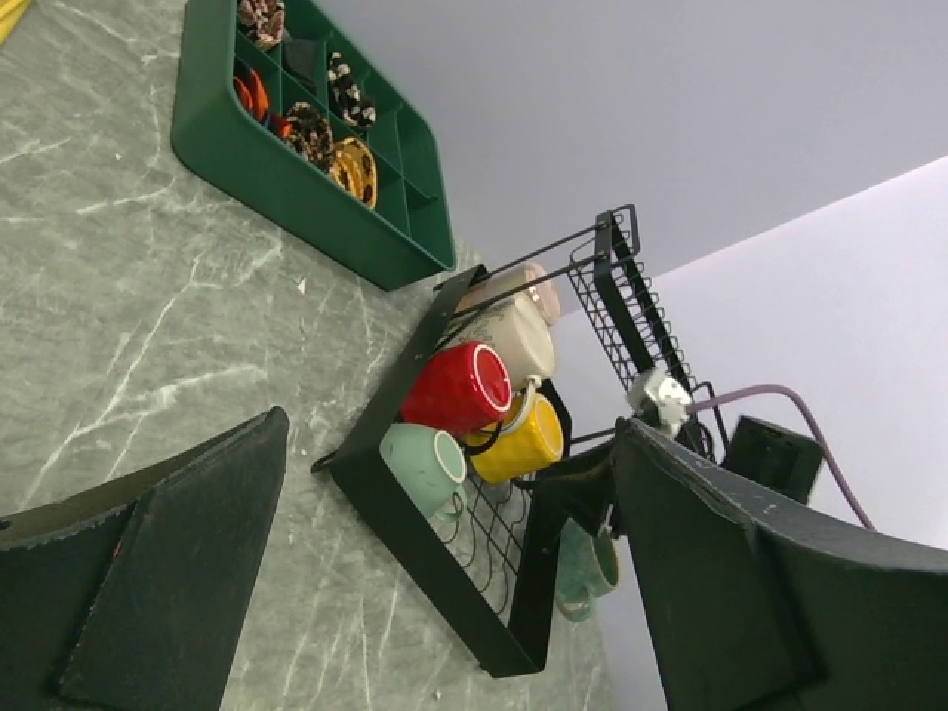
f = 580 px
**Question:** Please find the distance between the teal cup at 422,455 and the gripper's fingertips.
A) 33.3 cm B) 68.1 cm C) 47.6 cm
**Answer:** A

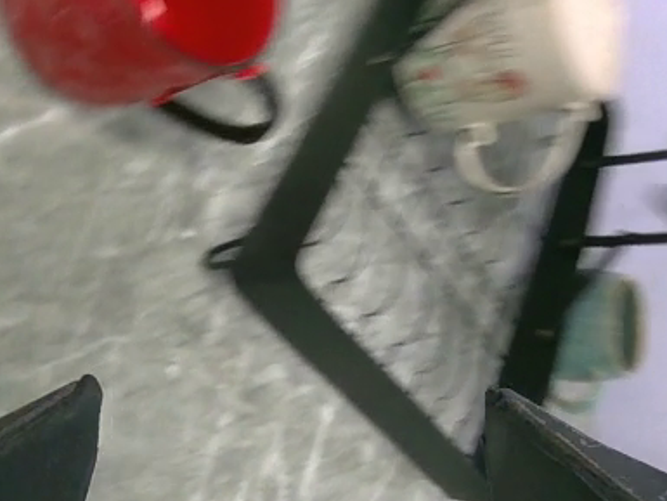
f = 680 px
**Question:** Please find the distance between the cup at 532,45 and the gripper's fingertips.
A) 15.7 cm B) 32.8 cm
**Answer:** B

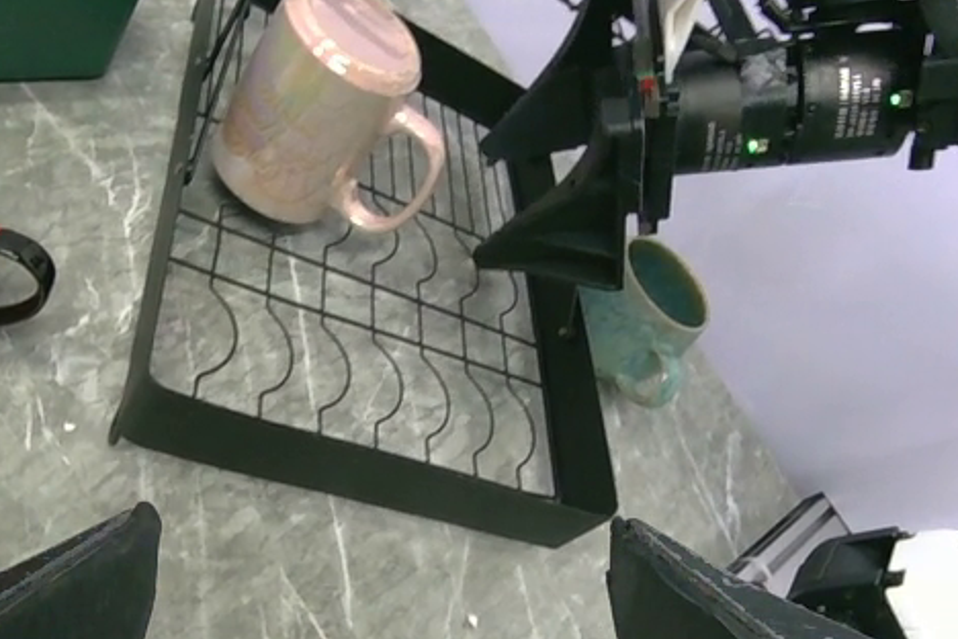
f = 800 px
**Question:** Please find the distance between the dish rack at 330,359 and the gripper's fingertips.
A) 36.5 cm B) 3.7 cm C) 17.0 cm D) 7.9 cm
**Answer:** A

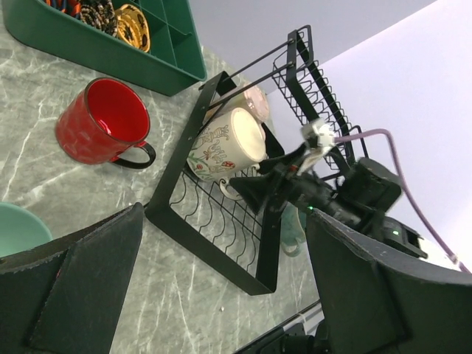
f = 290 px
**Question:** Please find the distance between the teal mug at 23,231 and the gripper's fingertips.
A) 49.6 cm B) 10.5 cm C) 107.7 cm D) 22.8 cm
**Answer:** D

